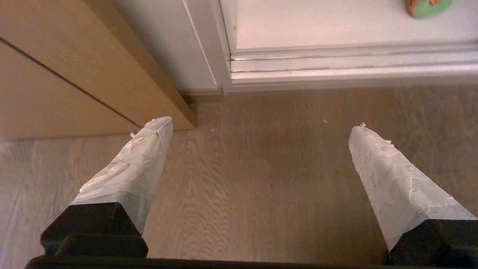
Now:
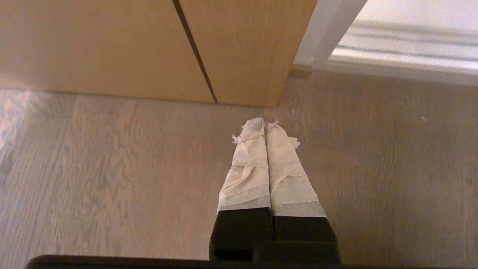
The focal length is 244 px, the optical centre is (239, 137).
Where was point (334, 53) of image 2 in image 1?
[235, 78]
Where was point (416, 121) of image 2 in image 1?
[318, 124]
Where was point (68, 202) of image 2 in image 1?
[27, 232]
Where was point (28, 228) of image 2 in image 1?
out of view
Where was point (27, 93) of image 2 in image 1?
out of view
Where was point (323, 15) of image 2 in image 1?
[196, 53]
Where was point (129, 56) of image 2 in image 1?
[47, 105]
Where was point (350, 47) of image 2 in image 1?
[249, 71]
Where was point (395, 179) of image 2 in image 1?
[305, 177]
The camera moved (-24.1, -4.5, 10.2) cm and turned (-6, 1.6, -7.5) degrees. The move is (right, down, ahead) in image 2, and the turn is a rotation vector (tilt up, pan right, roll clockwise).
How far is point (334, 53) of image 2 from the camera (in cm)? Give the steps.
Match in image 1: (235, 78)
Lens distortion: small
Without the rotation = (235, 78) rotated by (6, -1.6, 7.5) degrees = (238, 50)
Disparity in x = 238 - 334 = -96 px
Pixels from centre = 238 - 239 = -1 px
Depth = (focal length * move right - pixels from centre * move ahead) / disparity = (244 * (-24.1) - (-1) * 10.2) / (-96) = (-5880.4 - (-10.2)) / (-96) = -5870.2 / (-96) = 61.1 cm
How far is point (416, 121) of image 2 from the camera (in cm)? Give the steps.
Match in image 1: (318, 124)
Lens distortion: small
Without the rotation = (318, 124) rotated by (6, -1.6, 7.5) degrees = (314, 108)
Disparity in x = 314 - 416 = -102 px
Pixels from centre = 314 - 239 = 75 px
Depth = (focal length * move right - pixels from centre * move ahead) / disparity = (244 * (-24.1) - 75 * 10.2) / (-102) = (-5880.4 - 765) / (-102) = -6645.4 / (-102) = 65.2 cm
